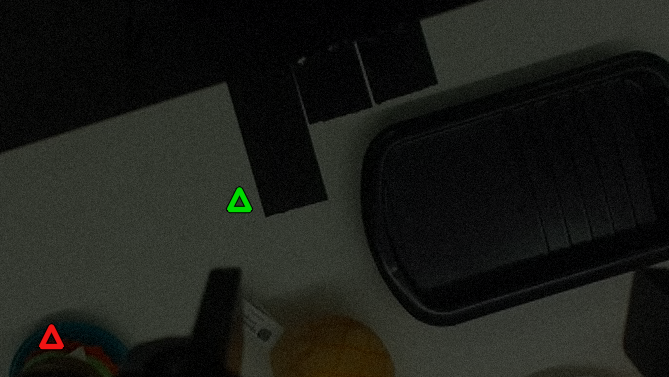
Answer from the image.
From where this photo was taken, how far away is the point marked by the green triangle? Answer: 54.1 cm.
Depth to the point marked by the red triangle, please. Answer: 52.6 cm.
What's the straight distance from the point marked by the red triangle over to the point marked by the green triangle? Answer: 17.6 cm.
